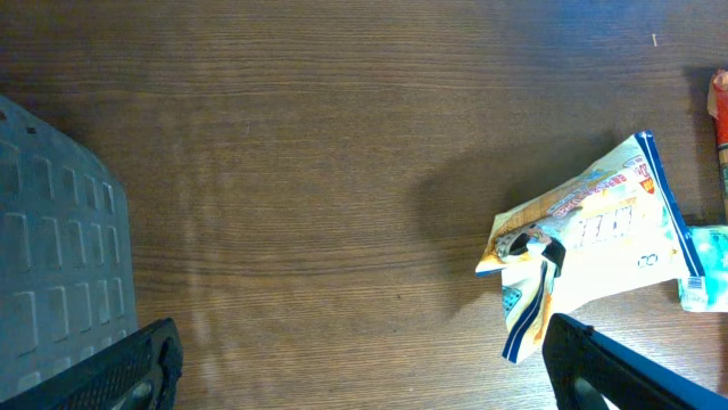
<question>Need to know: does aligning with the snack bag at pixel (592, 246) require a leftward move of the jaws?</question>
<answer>no</answer>
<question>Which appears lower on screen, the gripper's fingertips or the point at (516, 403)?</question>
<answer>the point at (516, 403)</answer>
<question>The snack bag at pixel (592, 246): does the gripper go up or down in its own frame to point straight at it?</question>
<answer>down</answer>
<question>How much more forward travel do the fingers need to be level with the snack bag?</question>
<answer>7.2 inches</answer>
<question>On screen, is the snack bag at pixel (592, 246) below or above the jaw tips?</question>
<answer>above</answer>
